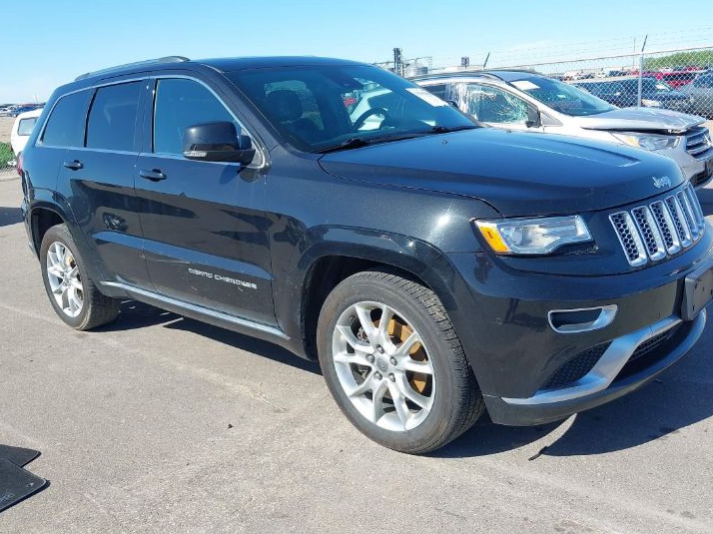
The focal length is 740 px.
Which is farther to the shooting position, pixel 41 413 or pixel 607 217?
pixel 41 413

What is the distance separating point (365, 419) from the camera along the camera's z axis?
3.58m

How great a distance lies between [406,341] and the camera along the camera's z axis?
3.33m

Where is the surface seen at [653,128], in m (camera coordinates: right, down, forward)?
(3.31, -1.55, 8.31)

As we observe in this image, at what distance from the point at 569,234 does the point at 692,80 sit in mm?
19262

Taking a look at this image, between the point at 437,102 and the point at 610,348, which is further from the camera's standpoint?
the point at 437,102

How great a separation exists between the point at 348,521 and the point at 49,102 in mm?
4304

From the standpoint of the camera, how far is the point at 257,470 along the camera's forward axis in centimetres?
345

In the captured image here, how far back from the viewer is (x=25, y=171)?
19.0 feet

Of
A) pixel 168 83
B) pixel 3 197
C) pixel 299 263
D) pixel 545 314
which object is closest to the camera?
pixel 545 314

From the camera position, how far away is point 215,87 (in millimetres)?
4145

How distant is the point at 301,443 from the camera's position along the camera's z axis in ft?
12.0

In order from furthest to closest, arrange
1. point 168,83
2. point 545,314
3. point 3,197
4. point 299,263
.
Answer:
point 3,197, point 168,83, point 299,263, point 545,314

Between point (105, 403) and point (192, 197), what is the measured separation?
1324 millimetres

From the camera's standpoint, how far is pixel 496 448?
11.6 ft

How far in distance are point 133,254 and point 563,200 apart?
285 centimetres

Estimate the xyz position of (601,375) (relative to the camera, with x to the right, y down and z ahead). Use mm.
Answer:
(992, 440, 3033)

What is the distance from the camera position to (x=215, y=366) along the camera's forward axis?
15.6ft

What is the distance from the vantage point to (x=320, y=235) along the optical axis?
136 inches

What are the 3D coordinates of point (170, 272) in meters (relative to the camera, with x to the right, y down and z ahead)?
(-1.14, 0.04, 4.47)

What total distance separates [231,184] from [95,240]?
5.35 feet

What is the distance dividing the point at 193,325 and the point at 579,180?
3416mm

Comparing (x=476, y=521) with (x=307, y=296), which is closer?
(x=476, y=521)
